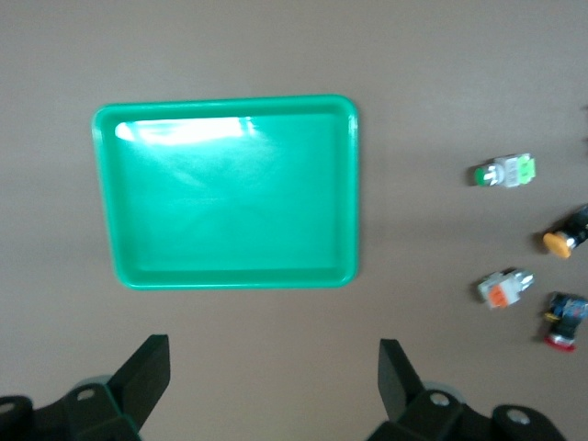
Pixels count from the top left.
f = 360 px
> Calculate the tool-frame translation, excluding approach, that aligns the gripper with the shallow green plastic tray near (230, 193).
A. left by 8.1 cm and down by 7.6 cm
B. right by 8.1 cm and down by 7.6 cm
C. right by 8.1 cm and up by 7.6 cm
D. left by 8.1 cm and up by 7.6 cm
D.
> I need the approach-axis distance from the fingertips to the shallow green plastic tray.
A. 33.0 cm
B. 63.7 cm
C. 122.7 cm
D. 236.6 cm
A.
